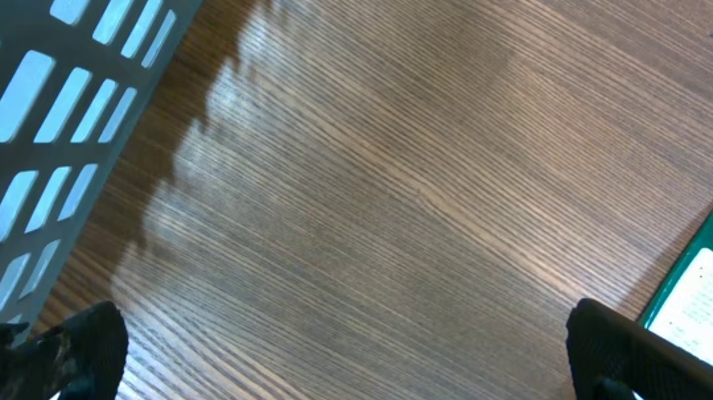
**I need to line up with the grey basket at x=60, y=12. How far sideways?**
Left by 8.8 cm

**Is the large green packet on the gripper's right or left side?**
Right

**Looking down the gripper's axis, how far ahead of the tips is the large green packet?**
11.4 cm

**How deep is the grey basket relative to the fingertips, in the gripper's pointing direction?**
6.8 cm

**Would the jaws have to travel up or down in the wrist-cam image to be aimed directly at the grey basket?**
Up

